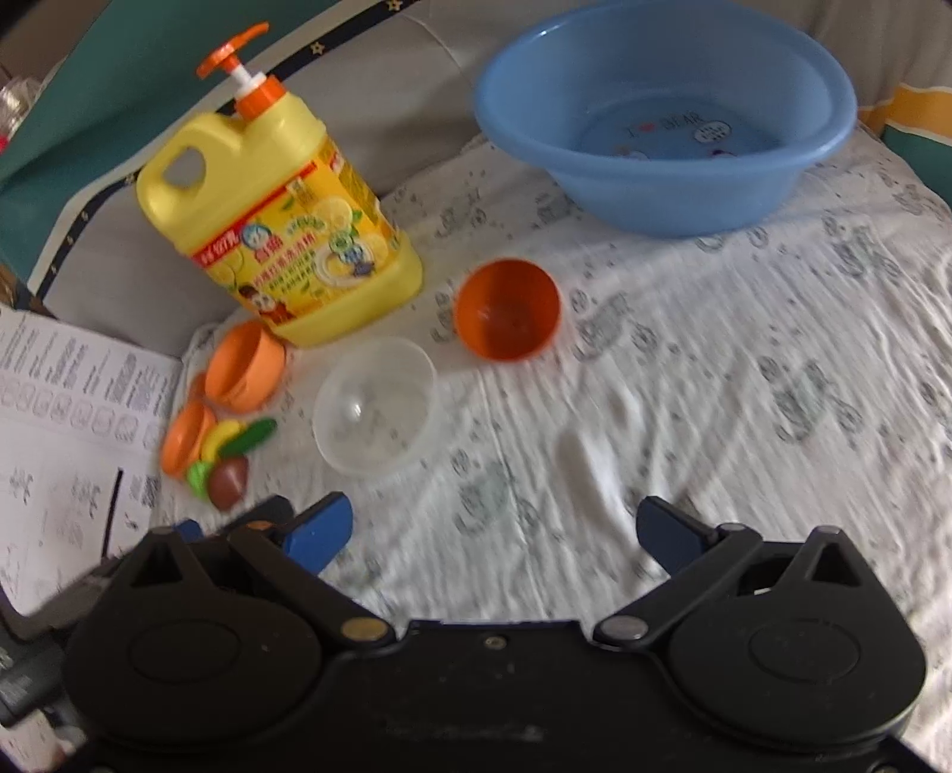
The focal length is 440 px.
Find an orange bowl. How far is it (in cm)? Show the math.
Location: (506, 310)
Opposite edges: (453, 306), (561, 314)
Apparent span = √((561 − 453)² + (314 − 306)²) = 108 px
Physical span ≈ 6.6 cm
Depth = focal length × physical span / apparent span = 440 × 6.6 / 108 = 26.9 cm
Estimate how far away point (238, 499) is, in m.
0.335
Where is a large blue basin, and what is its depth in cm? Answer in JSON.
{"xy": [666, 113], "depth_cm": 32.2}
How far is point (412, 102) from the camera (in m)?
0.348
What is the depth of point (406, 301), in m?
0.352
